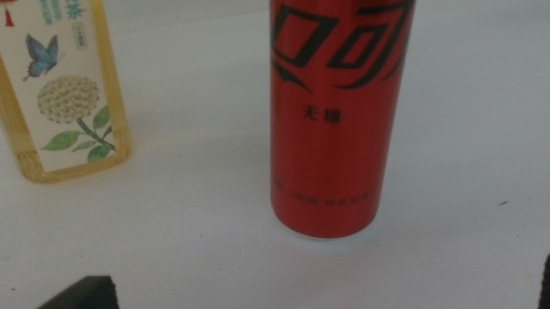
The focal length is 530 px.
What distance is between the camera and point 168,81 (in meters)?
0.402

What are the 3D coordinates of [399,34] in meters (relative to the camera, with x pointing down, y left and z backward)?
(-0.044, -0.046, -0.197)

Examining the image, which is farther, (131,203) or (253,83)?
(253,83)

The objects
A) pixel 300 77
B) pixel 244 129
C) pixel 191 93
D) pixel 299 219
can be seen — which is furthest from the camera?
pixel 191 93

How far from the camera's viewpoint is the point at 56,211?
0.289m

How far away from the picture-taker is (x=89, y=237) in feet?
0.895

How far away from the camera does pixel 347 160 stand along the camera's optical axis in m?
0.229

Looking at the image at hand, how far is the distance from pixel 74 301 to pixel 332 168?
5.64 inches

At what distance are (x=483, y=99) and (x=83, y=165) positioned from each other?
0.270 m

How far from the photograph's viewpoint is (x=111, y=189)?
0.303 m

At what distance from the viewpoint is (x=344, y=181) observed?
0.236 m

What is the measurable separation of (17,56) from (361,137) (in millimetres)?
157

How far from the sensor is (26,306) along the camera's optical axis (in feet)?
0.788

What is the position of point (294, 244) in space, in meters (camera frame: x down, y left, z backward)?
(0.045, -0.010, -0.267)

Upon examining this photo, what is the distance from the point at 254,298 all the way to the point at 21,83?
0.146 m

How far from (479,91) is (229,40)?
0.210 m

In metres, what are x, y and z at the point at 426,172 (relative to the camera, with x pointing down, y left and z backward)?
(0.011, -0.089, -0.310)

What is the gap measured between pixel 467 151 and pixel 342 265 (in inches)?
4.97

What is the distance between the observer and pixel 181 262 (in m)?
0.258

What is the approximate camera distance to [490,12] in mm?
510

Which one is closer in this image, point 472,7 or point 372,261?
point 372,261

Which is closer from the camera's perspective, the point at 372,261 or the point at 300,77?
the point at 300,77

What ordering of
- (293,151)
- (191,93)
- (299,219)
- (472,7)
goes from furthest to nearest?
1. (472,7)
2. (191,93)
3. (299,219)
4. (293,151)
